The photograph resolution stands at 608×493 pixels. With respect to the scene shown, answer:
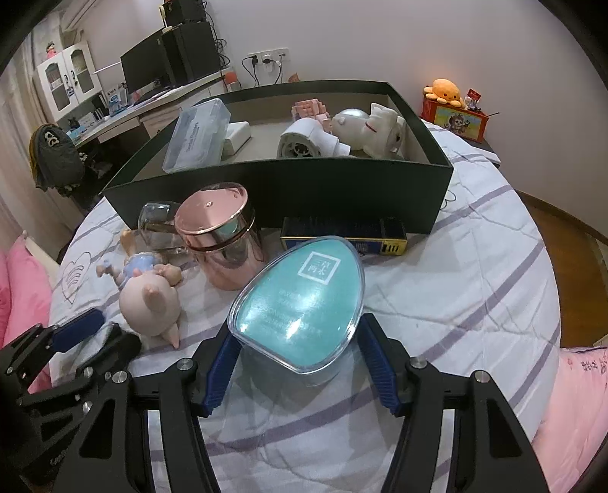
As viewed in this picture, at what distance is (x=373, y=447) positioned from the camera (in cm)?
7.4

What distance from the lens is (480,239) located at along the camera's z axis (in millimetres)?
140

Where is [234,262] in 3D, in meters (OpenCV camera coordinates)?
(-0.038, 0.008, 0.125)

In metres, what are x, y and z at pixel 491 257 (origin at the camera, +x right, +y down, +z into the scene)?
(0.135, 0.005, 0.130)

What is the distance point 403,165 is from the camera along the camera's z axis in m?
0.11

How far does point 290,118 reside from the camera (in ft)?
0.99

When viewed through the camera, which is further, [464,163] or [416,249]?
[464,163]

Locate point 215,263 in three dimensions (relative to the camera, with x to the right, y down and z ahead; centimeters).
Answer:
(-4.8, 0.9, 12.2)

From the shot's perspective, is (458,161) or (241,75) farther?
(241,75)

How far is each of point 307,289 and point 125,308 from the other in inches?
4.13

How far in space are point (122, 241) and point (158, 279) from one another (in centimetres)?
5.8

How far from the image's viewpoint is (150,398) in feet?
0.18

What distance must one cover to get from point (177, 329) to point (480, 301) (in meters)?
0.19

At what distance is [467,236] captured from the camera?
14.4 cm

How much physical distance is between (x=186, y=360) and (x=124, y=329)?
0.331 feet

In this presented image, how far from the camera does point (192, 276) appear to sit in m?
0.15

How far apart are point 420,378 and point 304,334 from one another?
48 millimetres

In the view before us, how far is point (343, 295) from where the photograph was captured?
97 mm

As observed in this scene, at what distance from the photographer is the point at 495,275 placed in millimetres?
120

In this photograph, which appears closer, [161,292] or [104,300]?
[161,292]

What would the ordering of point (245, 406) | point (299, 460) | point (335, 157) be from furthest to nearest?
point (335, 157) → point (245, 406) → point (299, 460)

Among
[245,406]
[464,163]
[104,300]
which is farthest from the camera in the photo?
[464,163]

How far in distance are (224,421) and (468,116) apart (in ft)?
4.29
